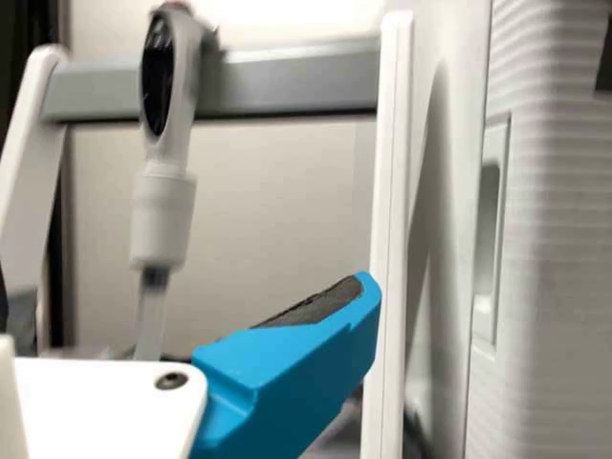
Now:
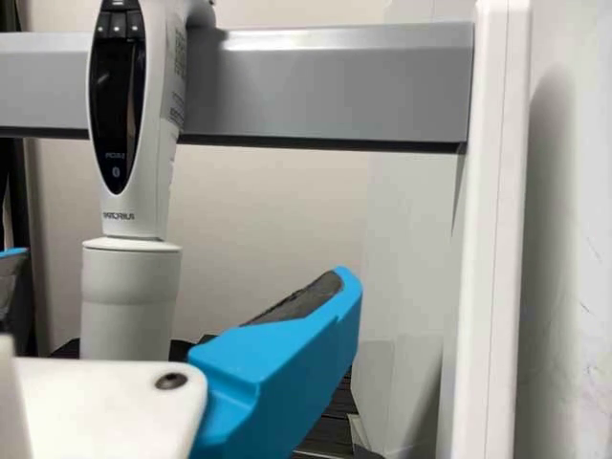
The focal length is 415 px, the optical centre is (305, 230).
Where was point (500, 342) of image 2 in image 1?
[398, 224]
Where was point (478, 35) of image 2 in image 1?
[383, 43]
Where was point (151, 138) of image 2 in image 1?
[177, 110]
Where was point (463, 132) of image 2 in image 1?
[376, 102]
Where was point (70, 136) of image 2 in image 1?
[120, 124]
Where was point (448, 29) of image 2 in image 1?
[366, 41]
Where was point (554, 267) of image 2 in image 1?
[445, 190]
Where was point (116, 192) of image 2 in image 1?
[154, 143]
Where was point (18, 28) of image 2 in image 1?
hidden
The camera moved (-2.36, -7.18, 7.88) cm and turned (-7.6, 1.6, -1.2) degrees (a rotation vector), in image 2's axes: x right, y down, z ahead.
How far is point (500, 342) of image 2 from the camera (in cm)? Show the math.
In image 1: (398, 224)
Lens distortion: small
Without the rotation = (398, 224) rotated by (7.6, -1.6, 1.2) degrees = (387, 171)
Disparity in y = 171 - 342 = -171 px
Pixels from centre = 171 - 230 = -59 px
Depth = (focal length * move down - pixels from centre * move ahead) / disparity = (415 * (-7.18) - (-59) * 7.88) / (-171) = (-2979.7 - (-464.92)) / (-171) = -2514.78 / (-171) = 14.7 cm
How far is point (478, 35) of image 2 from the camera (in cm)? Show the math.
In image 1: (383, 43)
Lens distortion: small
Without the rotation = (383, 43) rotated by (7.6, -1.6, 1.2) degrees = (381, -25)
Disparity in x = 381 - 478 = -97 px
Pixels from centre = 381 - 305 = 76 px
Depth = (focal length * move right - pixels from centre * move ahead) / disparity = (415 * (-2.36) - 76 * 7.88) / (-97) = (-979.4 - 598.88) / (-97) = -1578.28 / (-97) = 16.3 cm
